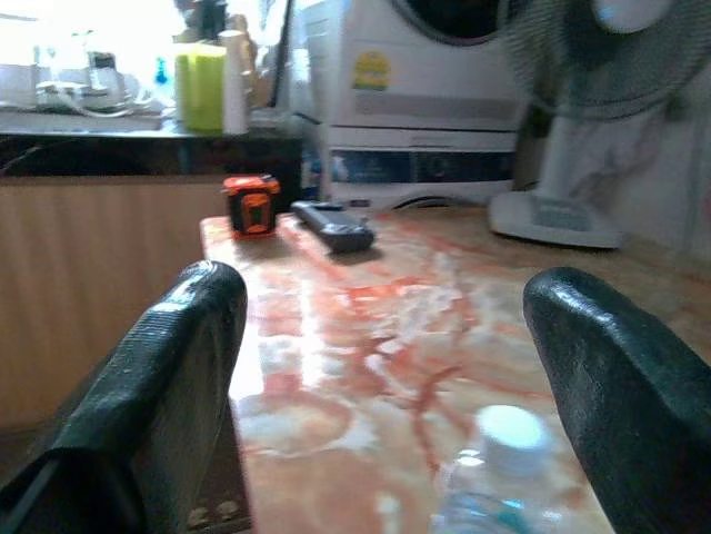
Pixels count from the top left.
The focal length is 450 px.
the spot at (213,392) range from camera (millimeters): 82
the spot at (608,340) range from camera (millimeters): 73
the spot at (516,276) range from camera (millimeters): 684
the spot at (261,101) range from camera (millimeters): 1211
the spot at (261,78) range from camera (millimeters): 1206
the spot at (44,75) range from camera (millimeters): 1395
